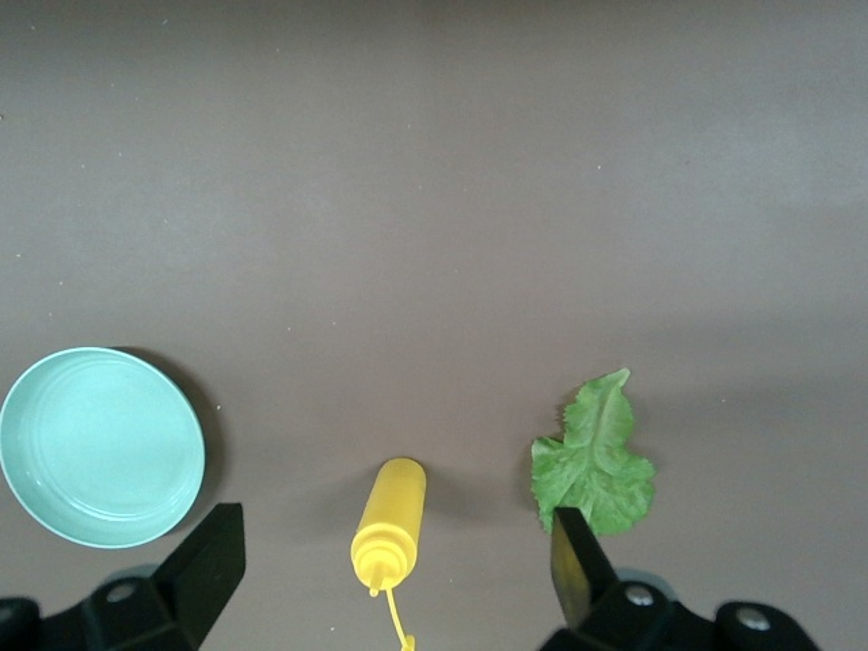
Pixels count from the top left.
The distance from the fingertips to the yellow squeeze bottle at 384,549 is 0.22 metres.
To be in line with the leaf at 586,471, the fingertips should slide 0.15 metres to the right.
In the gripper's forward direction, the gap from the tips to the leaf at 586,471 measures 0.31 metres.
